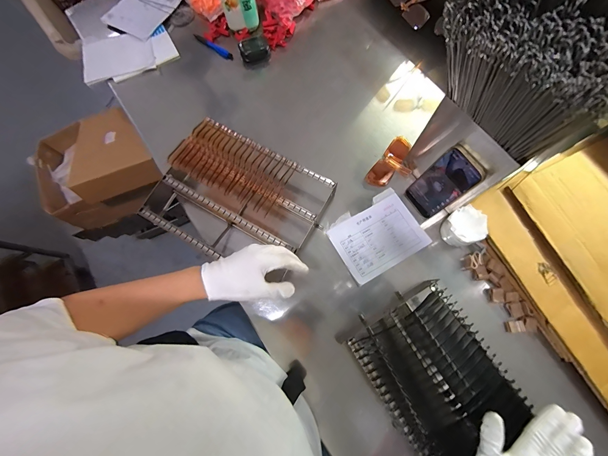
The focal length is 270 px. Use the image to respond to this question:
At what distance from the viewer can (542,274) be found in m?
0.504

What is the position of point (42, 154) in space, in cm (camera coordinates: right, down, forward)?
(-91.9, -25.9, 96.2)

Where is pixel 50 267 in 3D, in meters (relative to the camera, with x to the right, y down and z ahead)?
(-1.138, 0.177, 1.229)

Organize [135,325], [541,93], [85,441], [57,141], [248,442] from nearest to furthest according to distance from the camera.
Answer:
1. [85,441]
2. [248,442]
3. [541,93]
4. [135,325]
5. [57,141]

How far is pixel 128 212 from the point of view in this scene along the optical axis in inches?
39.64

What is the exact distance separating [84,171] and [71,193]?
10.2cm

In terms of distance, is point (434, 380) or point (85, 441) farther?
point (434, 380)

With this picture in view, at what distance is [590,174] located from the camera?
0.535 m

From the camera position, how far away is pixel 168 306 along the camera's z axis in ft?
1.292

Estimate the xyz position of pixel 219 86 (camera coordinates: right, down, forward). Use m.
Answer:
(-0.245, -0.415, 0.799)

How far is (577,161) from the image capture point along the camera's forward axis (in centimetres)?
54.9

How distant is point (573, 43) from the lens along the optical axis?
264 millimetres

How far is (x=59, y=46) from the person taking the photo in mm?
867

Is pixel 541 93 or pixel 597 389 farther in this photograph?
pixel 597 389

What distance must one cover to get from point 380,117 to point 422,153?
16.93 inches

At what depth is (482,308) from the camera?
0.527 m

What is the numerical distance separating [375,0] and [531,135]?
2.352 feet

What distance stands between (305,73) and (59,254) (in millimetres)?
1342

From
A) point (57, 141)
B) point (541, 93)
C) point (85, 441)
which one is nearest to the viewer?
point (85, 441)

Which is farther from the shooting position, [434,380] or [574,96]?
[434,380]

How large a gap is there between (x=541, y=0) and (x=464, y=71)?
0.087 meters

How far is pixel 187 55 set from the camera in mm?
699

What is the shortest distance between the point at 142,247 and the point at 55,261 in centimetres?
34.1
